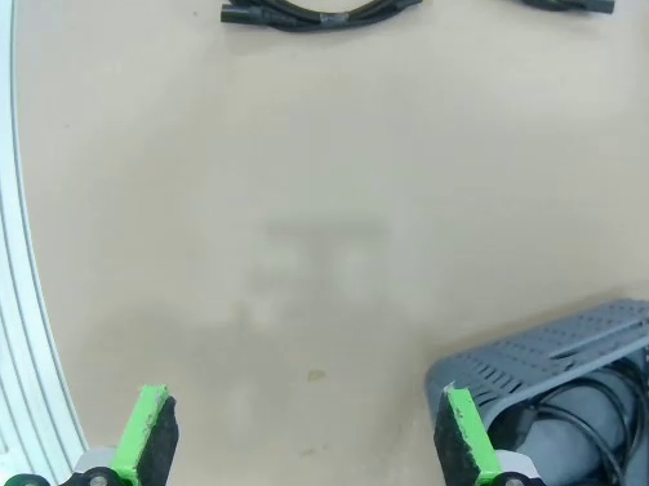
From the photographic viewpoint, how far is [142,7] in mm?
323

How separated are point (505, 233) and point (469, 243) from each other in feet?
0.100

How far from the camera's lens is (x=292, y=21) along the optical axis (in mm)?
317

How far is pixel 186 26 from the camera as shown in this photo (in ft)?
1.066

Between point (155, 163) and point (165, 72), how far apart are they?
0.069 metres

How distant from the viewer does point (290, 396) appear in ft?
1.055

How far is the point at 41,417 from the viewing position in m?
0.444

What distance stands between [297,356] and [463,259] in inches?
5.46

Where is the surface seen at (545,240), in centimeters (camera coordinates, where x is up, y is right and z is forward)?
(0.4, 17.0, 33.7)

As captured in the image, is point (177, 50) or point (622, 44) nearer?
point (177, 50)

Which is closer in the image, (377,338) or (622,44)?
(377,338)

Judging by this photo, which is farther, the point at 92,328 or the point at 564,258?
the point at 564,258

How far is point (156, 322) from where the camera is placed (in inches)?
12.50

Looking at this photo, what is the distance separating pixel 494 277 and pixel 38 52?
1.340ft

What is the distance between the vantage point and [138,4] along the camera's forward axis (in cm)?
32.3

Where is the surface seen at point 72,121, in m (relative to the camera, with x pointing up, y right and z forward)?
(0.094, -0.193, 0.318)

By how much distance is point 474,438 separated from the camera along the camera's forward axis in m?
0.109

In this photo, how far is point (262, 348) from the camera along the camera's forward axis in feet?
1.055

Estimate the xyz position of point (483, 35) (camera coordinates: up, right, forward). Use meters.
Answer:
(0.169, 0.125, 0.339)

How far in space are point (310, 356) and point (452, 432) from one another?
211mm

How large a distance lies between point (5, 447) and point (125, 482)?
0.515m
